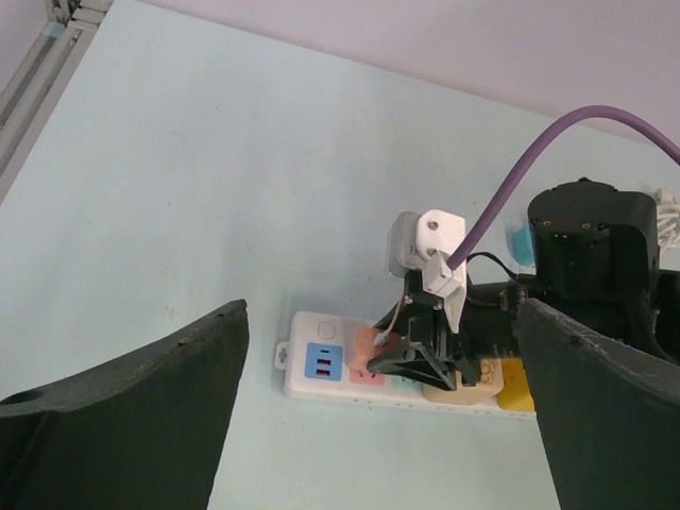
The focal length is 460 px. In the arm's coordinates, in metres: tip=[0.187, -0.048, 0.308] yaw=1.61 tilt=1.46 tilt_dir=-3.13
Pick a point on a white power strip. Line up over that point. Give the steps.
White power strip: pixel (325, 381)
Spot straight below the gripper: (275, 466)
Offset right in the image ≈ 0.034 m
Offset up in the image ≈ 0.069 m
Image right, in the arm's axes = (cos(yaw), sin(yaw)) = (cos(1.61), sin(1.61)) = (-0.039, 0.999)
Image up, in the arm's axes = (-sin(yaw), cos(yaw)) = (-0.999, -0.039)
Move = offset right × image right + offset up × image up = 0.034 × (-0.039, 0.999) + 0.069 × (-0.999, -0.039) = (-0.070, 0.031) m
New position = tip + move = (0.187, -0.048) + (-0.070, 0.031) = (0.117, -0.017) m
Distance to move = √((-0.070)² + 0.031²) = 0.077 m
Lined up to begin with (within 0.02 m)? 0.077 ≥ 0.02, so no
